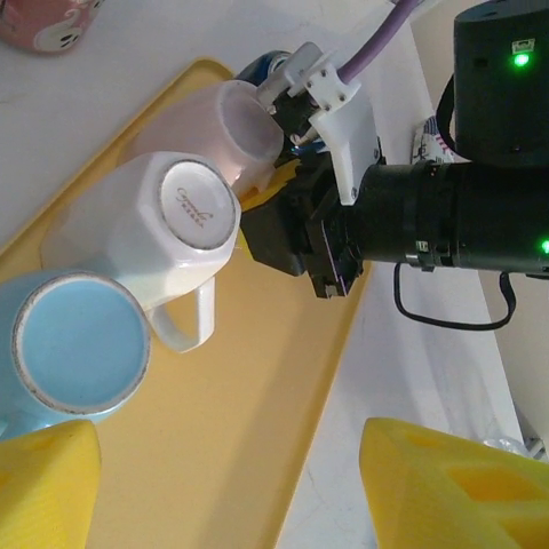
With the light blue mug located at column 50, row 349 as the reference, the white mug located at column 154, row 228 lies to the right in the picture.
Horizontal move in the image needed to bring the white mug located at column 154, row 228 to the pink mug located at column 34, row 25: left.
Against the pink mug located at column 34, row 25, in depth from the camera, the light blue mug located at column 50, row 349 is closer.
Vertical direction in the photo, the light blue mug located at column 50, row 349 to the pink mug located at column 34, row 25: up.
